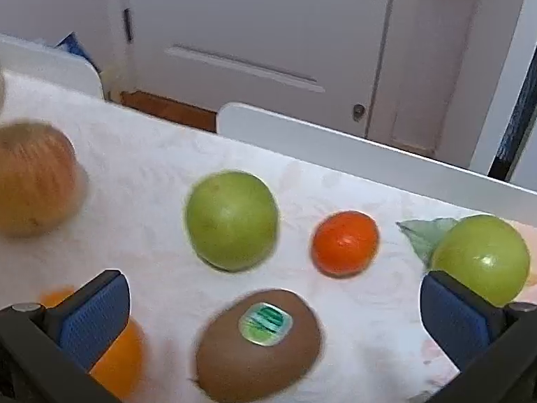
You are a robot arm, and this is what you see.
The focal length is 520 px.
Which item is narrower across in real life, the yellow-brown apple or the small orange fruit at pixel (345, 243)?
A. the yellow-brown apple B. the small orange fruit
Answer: B
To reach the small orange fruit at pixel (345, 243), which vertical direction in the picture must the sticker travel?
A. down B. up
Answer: B
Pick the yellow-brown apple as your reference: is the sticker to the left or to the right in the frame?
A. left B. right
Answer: B
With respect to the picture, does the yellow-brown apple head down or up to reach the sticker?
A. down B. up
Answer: A
